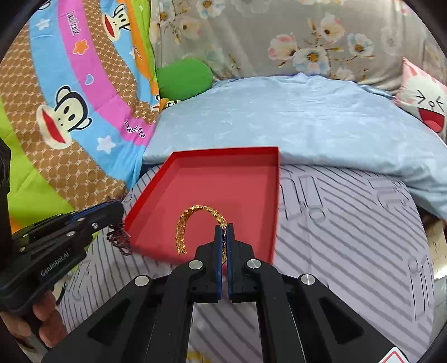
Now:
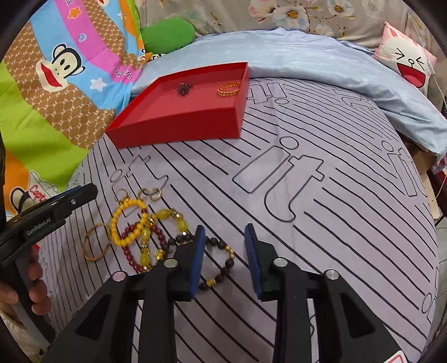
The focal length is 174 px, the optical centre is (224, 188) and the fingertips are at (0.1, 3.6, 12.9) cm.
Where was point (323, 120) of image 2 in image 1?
[359, 246]
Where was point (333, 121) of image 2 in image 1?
[368, 245]
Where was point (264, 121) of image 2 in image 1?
[297, 254]
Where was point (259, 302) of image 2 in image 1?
out of view
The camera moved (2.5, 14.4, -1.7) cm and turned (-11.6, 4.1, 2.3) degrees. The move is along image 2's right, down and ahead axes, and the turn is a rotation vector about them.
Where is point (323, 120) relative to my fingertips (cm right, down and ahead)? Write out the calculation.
In image 1: (359, 246)
Lens distortion: too large to triangulate
Depth ≈ 22.9 cm
Right of the camera ≈ 15.9 cm
Down from the camera ≈ -10.8 cm
Offset = (right, down, depth) − fingertips = (15.9, -10.8, 22.9) − (0.1, 3.6, 12.9) = (15.8, -14.4, 10.0) cm
Between the fingers? no
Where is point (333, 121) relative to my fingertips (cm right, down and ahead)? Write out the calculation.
In image 1: (368, 245)
Lens distortion: too large to triangulate
Depth ≈ 22.5 cm
Right of the camera ≈ 17.6 cm
Down from the camera ≈ -10.8 cm
Offset = (right, down, depth) − fingertips = (17.6, -10.8, 22.5) − (0.1, 3.6, 12.9) = (17.5, -14.4, 9.6) cm
Between the fingers? no
